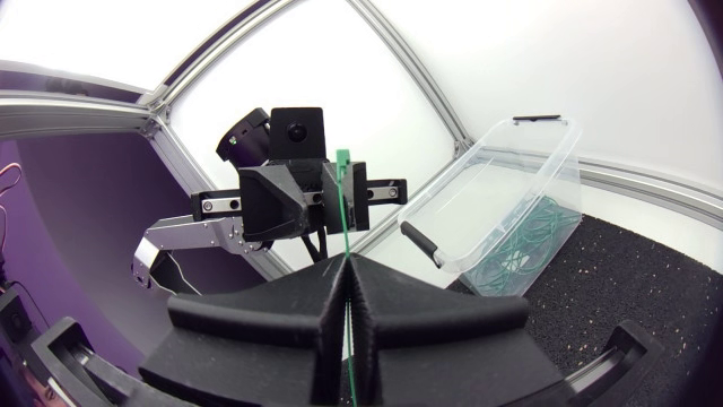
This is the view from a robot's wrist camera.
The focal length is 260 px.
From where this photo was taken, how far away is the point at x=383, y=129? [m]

0.760 metres

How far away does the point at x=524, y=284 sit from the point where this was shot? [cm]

30.1 centimetres

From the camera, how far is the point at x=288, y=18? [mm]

644 millimetres

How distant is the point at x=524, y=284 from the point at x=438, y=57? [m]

0.590 metres

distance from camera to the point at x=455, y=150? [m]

0.799 metres

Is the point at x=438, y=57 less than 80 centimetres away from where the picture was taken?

Yes

